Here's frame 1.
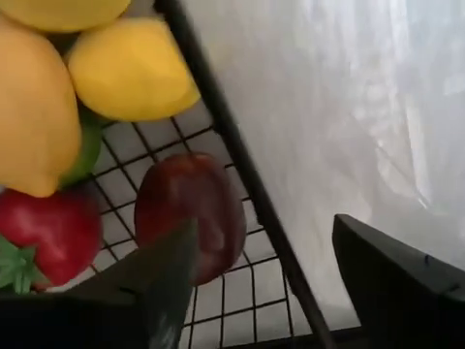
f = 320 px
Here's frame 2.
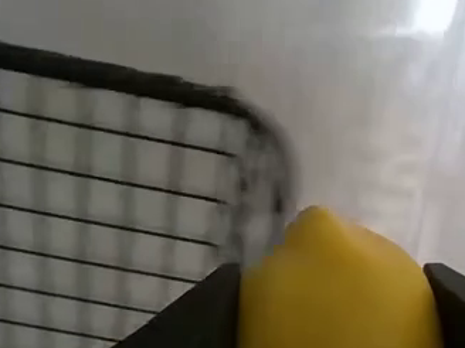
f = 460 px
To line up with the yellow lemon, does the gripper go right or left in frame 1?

left

